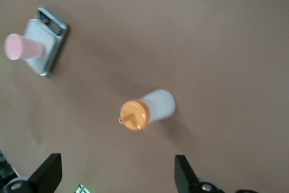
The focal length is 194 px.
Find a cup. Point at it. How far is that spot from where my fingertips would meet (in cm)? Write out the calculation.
Where the fingertips would meet: pixel (119, 158), depth ≈ 16.4 cm
Cup: pixel (21, 46), depth ≈ 55.3 cm
Ahead = object depth - fingertip depth = 55.3 - 16.4 = 38.9 cm
Right of the fingertips ≈ -31.1 cm
Down from the fingertips ≈ -18.0 cm
Straight-line distance = √(ahead² + right² + down²) = √(38.9² + (-31.1)² + (-18.0)²) = 53.0 cm
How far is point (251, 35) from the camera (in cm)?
38.7
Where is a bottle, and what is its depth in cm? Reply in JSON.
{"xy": [149, 110], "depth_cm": 35.9}
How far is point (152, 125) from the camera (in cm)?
50.7
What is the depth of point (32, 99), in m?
0.74
